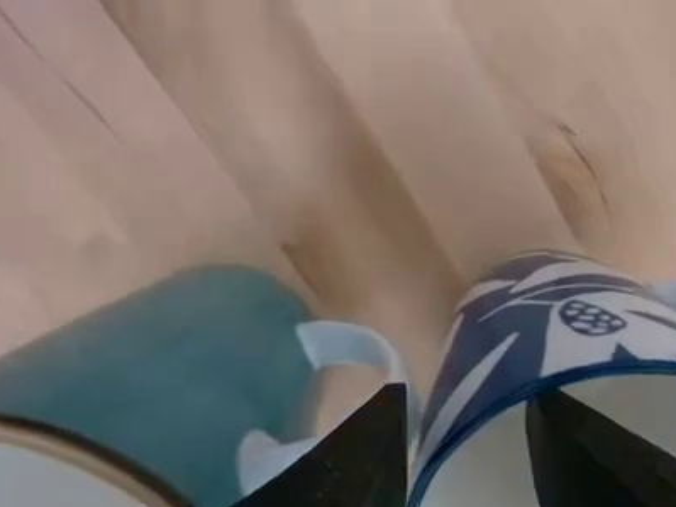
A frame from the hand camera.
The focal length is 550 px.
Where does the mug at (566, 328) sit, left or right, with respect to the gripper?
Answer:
right
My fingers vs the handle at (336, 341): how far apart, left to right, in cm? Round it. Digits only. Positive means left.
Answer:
4
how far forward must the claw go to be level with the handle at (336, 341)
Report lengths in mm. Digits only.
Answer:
66
